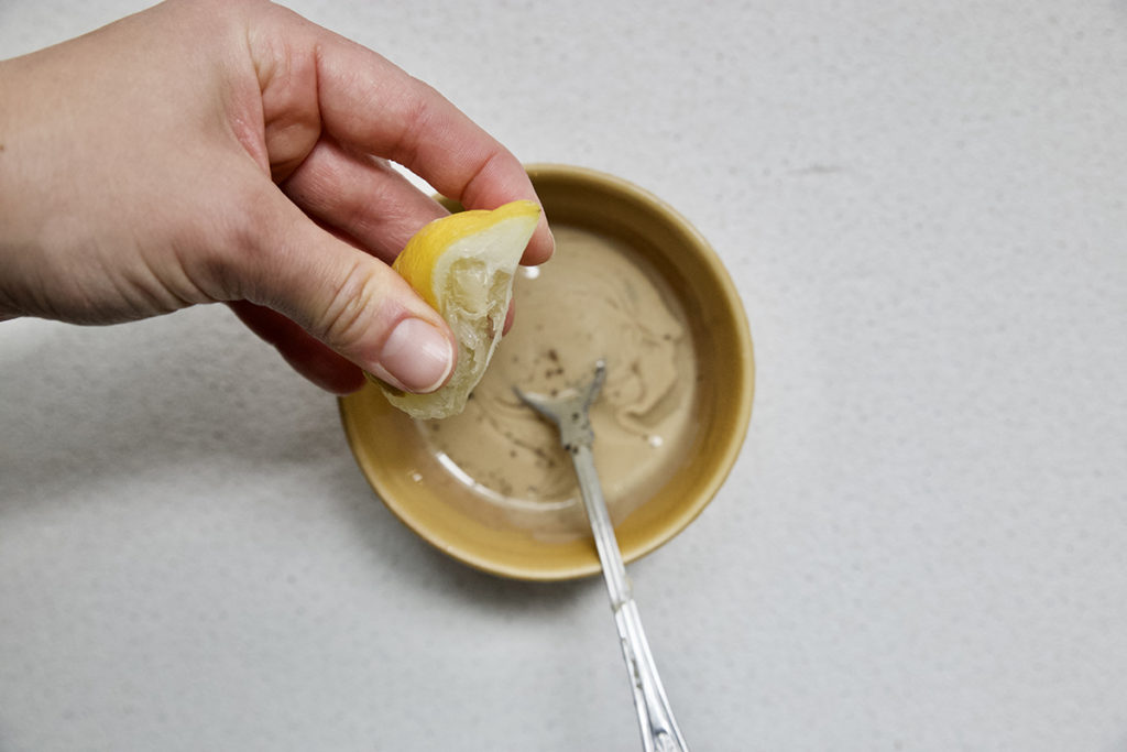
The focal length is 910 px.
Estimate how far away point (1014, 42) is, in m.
0.316
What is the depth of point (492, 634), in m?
0.298
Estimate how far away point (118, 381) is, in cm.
30.3
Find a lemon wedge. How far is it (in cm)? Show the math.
Position in the image: (466, 291)
Edge pixels: (429, 417), (488, 209)
Size in the image = √((488 - 429)² + (417 - 209)²) = 216 px
Real size ≈ 5.3 cm
Distance from the camera = focal length · real size / size in the image = 910 · 5.3 / 216 = 22.3 cm
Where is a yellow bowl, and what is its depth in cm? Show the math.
Position in the image: (712, 412)
Edge pixels: (438, 547), (719, 263)
Size in the image = √((719 - 438)² + (547 - 263)²) = 400 px
Real size ≈ 12.0 cm
Distance from the camera = focal length · real size / size in the image = 910 · 12.0 / 400 = 27.3 cm
